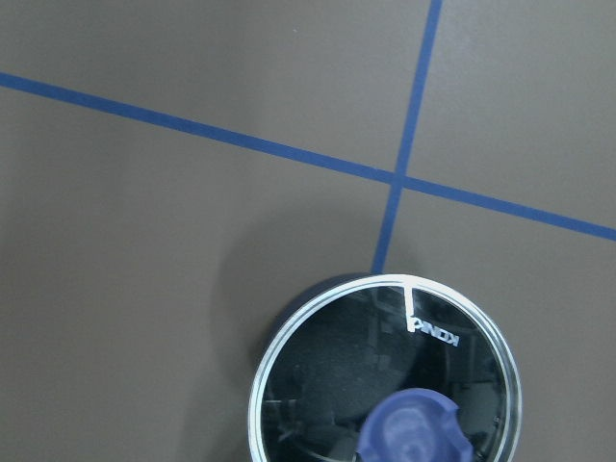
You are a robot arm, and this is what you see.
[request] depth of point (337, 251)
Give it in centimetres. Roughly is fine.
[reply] 37
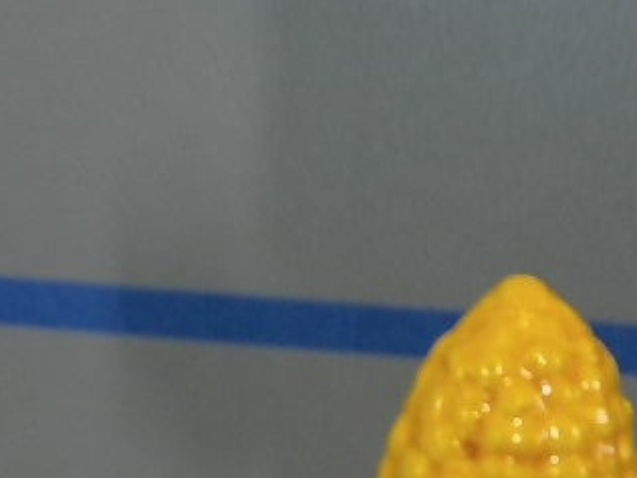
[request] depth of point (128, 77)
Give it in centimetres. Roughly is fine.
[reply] 21
